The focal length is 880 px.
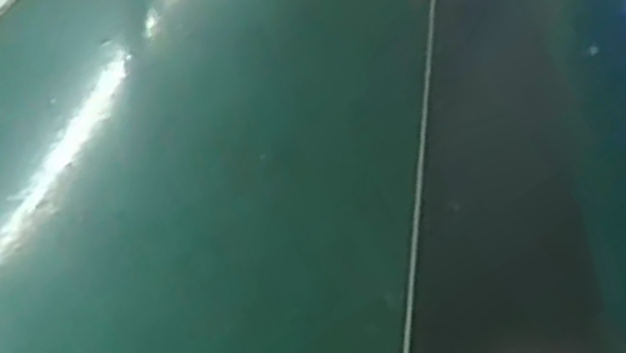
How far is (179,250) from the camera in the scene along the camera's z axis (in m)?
0.62

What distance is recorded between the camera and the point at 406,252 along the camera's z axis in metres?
0.65

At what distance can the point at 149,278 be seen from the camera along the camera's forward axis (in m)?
0.60

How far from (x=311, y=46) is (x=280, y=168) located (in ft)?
1.06

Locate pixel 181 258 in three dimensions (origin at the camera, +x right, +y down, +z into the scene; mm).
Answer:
(-92, 58, 622)

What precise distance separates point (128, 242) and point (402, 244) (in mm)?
198

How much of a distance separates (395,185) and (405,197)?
0.059ft

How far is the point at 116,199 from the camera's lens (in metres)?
0.62

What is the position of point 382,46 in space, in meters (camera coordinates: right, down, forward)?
(0.073, -0.137, 0.939)

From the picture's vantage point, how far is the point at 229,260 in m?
0.64

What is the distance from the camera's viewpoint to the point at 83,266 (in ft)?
1.87

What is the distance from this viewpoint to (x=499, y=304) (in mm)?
1542

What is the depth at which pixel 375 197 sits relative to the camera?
27.55 inches

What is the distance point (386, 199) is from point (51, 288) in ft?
0.89

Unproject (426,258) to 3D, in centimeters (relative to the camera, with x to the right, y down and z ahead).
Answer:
(20.2, 14.6, 167.1)

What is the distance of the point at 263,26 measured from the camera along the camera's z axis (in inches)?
38.12
